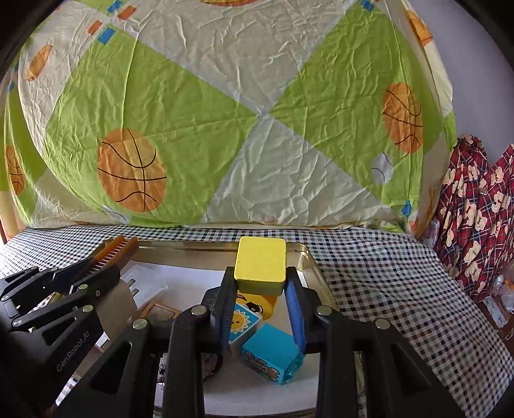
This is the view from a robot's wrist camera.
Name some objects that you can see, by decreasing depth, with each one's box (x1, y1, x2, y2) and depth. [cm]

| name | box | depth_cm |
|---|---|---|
| yellow toy | [236, 293, 277, 320] | 16.8 |
| blue toy block | [229, 303, 262, 358] | 14.9 |
| blue toy block | [242, 324, 305, 385] | 12.0 |

